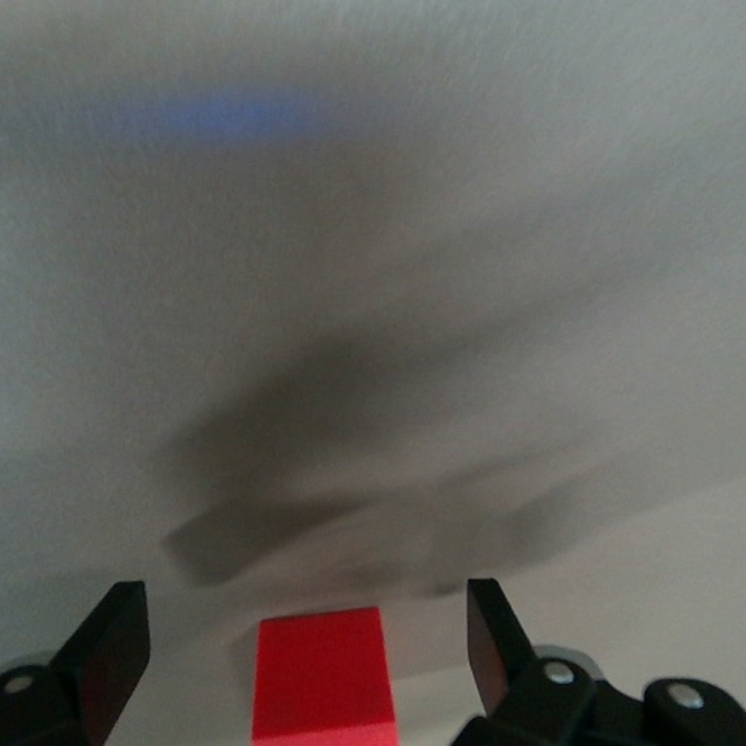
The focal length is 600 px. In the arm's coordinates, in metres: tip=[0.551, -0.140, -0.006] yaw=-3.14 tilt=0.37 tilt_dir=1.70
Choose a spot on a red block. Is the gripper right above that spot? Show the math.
Red block: at (320, 690)
Going straight down, the gripper lands at: (307, 576)
Gap right in the picture ≈ 0.002 m
Gap up in the picture ≈ -0.019 m
Picture right, in the arm's axes = (cos(yaw), sin(yaw)) = (cos(-3.14), sin(-3.14)) = (-1.000, -0.002)
Picture up, in the arm's axes = (-sin(yaw), cos(yaw)) = (0.002, -1.000)
Move = gap right * picture right + gap up * picture up = 0.002 * (-1.000, -0.002) + (-0.019) * (0.002, -1.000) = (-0.002, 0.019) m
New position = tip + move = (0.551, -0.140) + (-0.002, 0.019) = (0.549, -0.121) m
Length of the move = sqrt((-0.002)^2 + 0.019^2) = 0.019 m
Lined up (within 0.02 m)? 0.019 < 0.02, so yes
